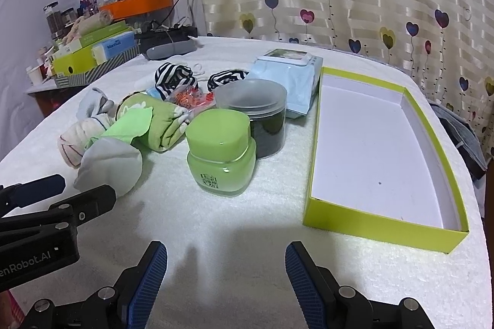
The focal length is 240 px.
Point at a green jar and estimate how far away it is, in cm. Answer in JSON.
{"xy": [222, 145], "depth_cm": 16.3}
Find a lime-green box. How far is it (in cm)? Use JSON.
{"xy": [381, 181], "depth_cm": 19.2}
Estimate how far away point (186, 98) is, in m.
0.288
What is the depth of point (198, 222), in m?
0.187
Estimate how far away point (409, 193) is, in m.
0.178
